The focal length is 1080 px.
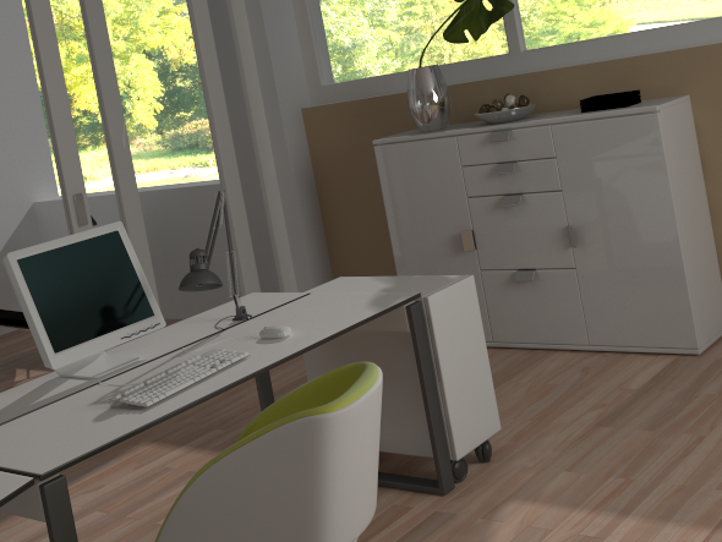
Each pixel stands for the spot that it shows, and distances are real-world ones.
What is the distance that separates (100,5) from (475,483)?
299cm

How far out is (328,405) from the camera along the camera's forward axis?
2.34m

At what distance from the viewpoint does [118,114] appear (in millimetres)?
5347

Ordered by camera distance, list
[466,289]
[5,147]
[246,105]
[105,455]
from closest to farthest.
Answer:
1. [466,289]
2. [105,455]
3. [246,105]
4. [5,147]

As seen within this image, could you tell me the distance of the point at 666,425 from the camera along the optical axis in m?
4.17

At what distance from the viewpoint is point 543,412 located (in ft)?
14.8

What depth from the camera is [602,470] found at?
387cm

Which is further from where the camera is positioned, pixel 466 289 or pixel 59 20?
pixel 59 20

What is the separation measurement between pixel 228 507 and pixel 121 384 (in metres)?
0.91

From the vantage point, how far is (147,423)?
2805 millimetres

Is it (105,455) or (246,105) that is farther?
(246,105)

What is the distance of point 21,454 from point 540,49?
11.7ft

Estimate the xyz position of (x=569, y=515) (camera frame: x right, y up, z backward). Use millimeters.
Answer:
(639, -746, -3568)

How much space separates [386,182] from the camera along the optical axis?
5.62 meters

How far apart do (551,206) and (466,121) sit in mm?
815

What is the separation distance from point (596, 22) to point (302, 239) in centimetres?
210

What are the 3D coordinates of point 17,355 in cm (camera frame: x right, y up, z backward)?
(-229, -57, -717)

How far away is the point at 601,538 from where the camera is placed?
3387mm

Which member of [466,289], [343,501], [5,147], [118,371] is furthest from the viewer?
[5,147]

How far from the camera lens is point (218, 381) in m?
3.09

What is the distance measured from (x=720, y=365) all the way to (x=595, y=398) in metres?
0.58

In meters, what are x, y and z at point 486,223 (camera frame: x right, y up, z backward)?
(0.60, 0.24, -5.33)

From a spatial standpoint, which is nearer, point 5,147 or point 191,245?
point 191,245
